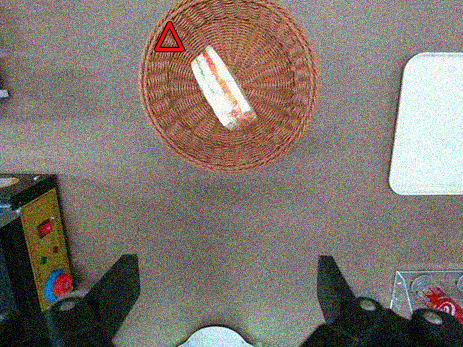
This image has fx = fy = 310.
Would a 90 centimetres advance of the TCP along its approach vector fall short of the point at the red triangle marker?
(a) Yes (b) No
b
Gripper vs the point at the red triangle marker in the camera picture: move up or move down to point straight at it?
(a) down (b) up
b
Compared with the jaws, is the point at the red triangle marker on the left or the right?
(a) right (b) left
b
